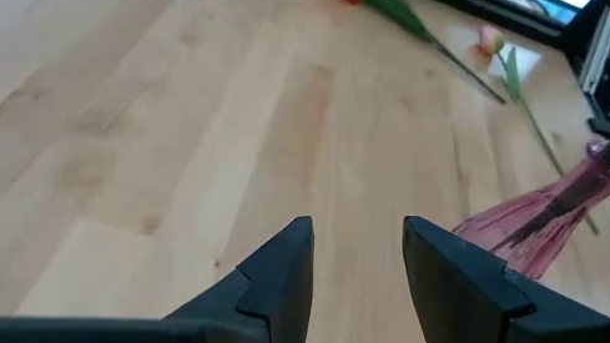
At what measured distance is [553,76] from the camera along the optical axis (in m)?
0.604

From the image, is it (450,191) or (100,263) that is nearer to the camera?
(100,263)

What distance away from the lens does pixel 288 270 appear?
75mm

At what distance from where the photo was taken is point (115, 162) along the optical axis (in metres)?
0.303

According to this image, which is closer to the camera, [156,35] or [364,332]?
[364,332]

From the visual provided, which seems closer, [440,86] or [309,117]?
[309,117]

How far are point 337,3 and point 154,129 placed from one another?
340 mm

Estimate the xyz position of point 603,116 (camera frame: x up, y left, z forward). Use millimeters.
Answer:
(80, -433, 564)

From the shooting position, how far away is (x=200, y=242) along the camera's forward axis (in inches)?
11.09

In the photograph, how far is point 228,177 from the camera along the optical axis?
0.322 metres

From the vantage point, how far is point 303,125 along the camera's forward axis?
1.252 ft

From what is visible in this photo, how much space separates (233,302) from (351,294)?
9.31 inches

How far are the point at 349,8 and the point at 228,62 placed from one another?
231 mm

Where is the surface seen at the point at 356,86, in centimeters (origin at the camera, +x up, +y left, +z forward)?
(9.3, -5.7, 44.3)

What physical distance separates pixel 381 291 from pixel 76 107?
27.5 cm

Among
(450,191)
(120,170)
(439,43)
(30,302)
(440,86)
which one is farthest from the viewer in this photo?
(439,43)

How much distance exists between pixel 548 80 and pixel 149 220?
23.19 inches

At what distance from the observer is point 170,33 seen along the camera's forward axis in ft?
1.360

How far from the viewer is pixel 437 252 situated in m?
0.082

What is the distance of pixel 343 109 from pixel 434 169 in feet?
0.359

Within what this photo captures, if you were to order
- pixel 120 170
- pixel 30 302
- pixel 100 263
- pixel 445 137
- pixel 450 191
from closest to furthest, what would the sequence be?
pixel 30 302
pixel 100 263
pixel 120 170
pixel 450 191
pixel 445 137

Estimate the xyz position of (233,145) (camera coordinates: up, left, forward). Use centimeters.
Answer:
(2.2, 6.0, 34.4)

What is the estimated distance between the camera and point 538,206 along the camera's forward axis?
0.251 meters
